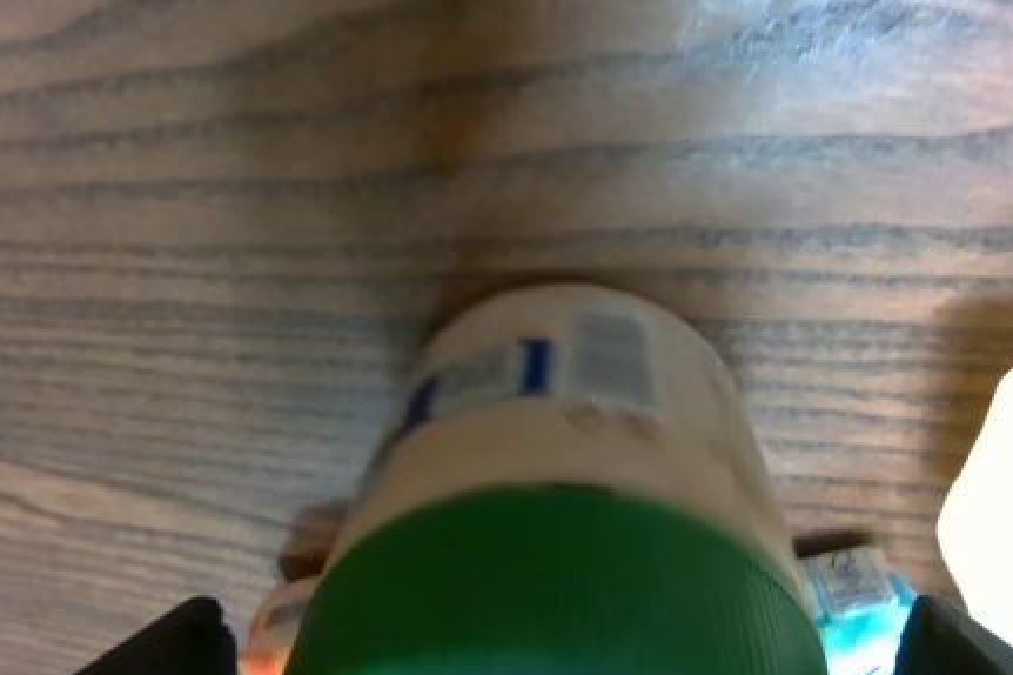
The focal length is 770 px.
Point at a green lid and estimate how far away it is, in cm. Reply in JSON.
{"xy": [555, 645], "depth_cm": 6.7}
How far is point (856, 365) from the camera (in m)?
0.143
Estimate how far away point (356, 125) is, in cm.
13.0
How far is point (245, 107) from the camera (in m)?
0.130
